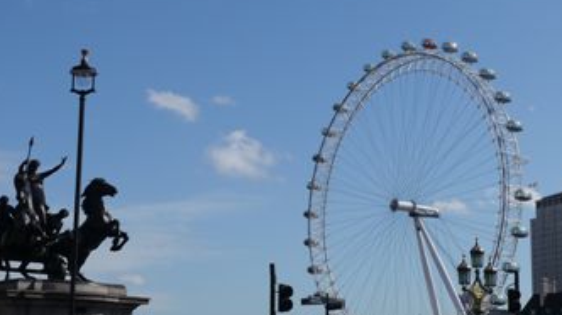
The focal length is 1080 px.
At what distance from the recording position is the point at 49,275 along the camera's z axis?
30440mm

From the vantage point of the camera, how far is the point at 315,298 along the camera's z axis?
59501 millimetres

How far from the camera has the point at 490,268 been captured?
40.9m

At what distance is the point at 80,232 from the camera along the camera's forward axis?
3054 centimetres

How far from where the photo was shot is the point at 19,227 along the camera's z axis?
97.8 ft

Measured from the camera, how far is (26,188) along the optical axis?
30209mm

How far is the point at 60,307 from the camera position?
96.1ft

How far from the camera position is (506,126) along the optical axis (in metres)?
55.3
